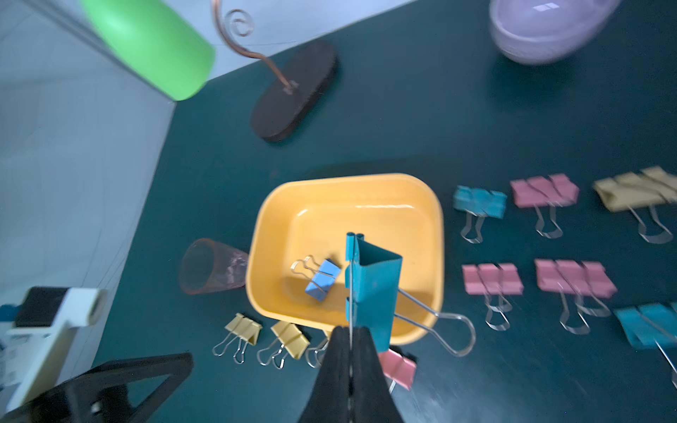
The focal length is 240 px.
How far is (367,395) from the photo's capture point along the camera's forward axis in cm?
6.2

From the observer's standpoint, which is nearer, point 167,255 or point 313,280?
point 313,280

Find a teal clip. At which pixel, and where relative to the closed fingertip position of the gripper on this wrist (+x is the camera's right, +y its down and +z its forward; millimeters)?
(374,289), offset (13, -16, 13)

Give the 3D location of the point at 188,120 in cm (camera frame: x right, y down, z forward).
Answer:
(-42.4, -21.7, 64.1)

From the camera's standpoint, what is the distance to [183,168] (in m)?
0.578

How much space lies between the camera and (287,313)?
290mm

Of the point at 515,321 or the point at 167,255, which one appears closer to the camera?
the point at 515,321

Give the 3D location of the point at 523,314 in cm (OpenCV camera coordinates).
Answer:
(18.3, 10.4, 24.3)

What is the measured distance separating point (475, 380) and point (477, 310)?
64 mm

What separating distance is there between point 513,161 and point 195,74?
39.9 centimetres

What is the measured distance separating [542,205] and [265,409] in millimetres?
418

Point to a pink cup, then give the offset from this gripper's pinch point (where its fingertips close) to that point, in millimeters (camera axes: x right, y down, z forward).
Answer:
(211,265), offset (-202, 32, 261)

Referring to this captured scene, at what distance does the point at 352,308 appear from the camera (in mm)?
109

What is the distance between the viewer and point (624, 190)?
235 mm

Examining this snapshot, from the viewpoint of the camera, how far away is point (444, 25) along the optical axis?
39.6 cm

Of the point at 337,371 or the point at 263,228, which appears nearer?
the point at 337,371

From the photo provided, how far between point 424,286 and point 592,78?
0.308 meters

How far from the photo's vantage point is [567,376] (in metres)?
0.217

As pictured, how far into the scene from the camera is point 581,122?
0.275 m
